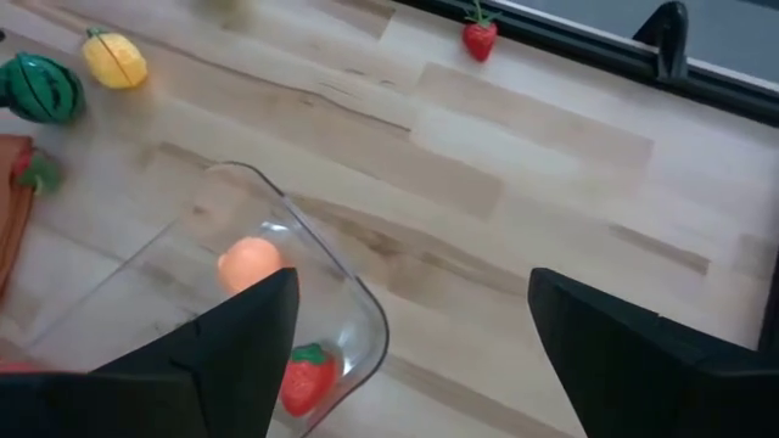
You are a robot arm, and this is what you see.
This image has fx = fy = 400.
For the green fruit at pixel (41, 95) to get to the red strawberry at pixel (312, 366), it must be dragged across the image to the right.
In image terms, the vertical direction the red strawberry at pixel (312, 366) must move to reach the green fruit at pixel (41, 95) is up.
